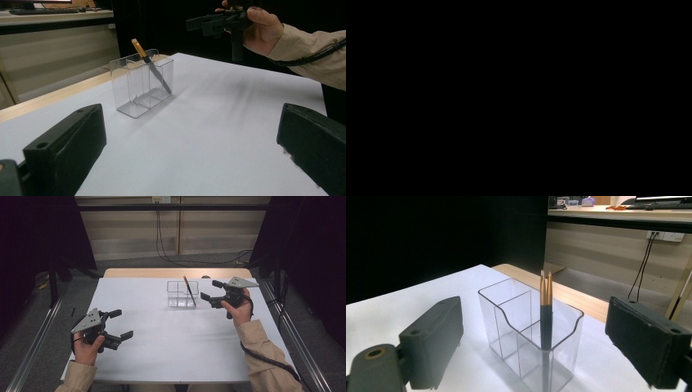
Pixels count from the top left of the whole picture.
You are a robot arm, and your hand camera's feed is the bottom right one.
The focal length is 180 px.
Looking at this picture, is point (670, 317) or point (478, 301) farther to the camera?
point (670, 317)

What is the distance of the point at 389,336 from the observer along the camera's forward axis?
314mm

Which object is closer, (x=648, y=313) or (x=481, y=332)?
(x=648, y=313)

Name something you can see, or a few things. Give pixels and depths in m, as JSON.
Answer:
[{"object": "holder", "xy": [529, 330], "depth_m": 0.200}]

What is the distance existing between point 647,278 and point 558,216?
2.402ft

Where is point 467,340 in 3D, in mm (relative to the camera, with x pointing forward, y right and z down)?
(298, -86, 77)

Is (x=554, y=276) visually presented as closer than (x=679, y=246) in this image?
No

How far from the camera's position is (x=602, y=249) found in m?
1.326

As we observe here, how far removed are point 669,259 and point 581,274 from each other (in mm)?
975

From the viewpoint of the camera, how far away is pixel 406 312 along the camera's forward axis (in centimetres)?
37.8

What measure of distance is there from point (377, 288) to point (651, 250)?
166.2cm

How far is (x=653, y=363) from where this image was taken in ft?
0.218

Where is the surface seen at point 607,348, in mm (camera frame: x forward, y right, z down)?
(264, 134, 82)

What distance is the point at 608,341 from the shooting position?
27.8cm

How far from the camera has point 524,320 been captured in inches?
10.15

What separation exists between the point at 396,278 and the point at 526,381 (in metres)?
1.120

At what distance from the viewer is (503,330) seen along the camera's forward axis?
0.213 meters

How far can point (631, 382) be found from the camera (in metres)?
0.216
